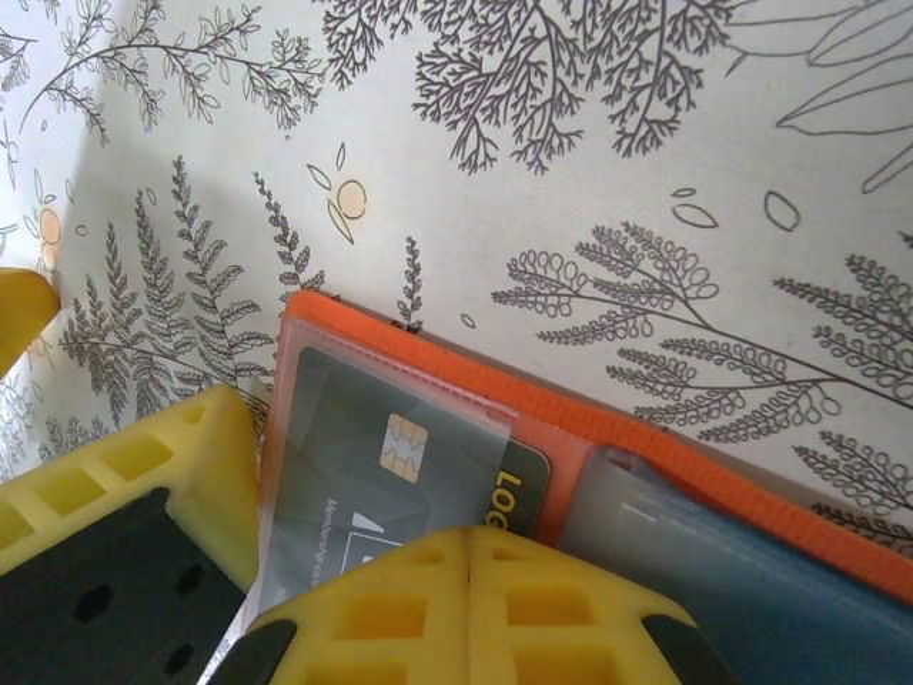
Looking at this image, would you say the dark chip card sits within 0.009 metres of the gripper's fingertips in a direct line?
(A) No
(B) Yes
A
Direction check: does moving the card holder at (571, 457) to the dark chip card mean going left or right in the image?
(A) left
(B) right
A
